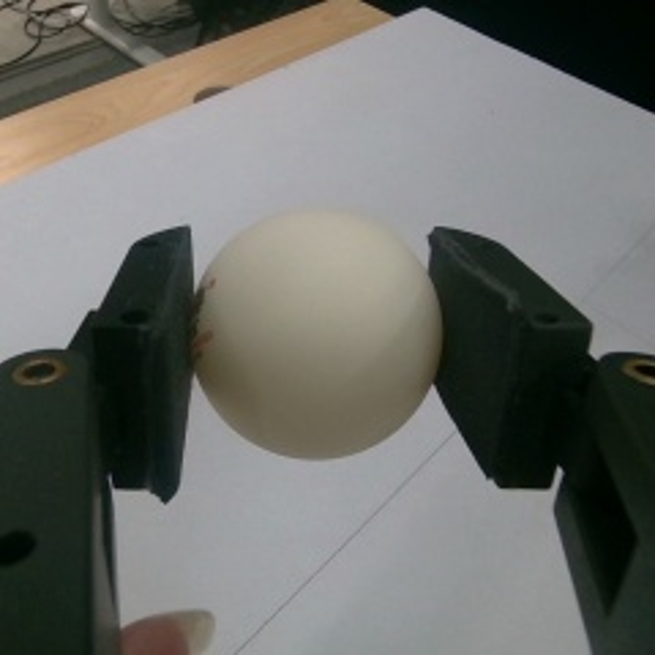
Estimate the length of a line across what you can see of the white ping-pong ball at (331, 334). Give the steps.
Actual size ~ 4.3 cm
Edge pixels: (195, 334), (440, 334)
Size in the image = 440 - 195 = 245 px
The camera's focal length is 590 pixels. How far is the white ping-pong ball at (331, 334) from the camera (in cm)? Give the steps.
Distance = focal length * actual size / size in the image = 590 * 4.3 / 245 = 10.4 cm
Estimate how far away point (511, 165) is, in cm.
43.2
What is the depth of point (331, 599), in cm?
23.1
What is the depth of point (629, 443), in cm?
6.6
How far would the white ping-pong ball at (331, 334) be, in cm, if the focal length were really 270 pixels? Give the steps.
Distance = focal length * actual size / size in the image = 270 * 4.3 / 245 = 4.7 cm
